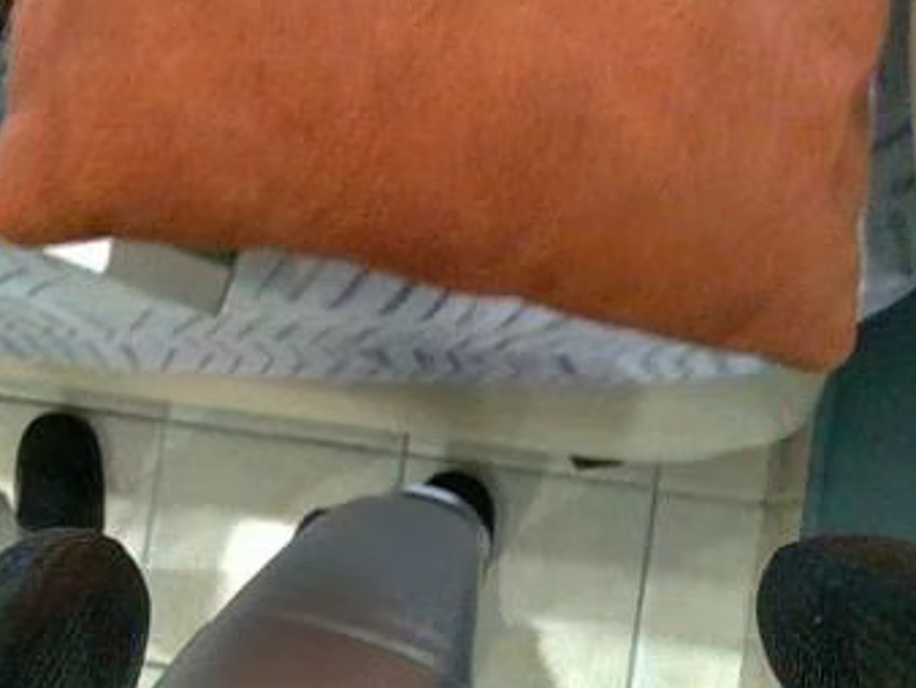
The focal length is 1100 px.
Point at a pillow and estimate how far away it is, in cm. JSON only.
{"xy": [562, 82], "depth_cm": 25.9}
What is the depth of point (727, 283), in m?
0.286
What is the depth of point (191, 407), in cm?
80.9
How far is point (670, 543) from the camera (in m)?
0.773
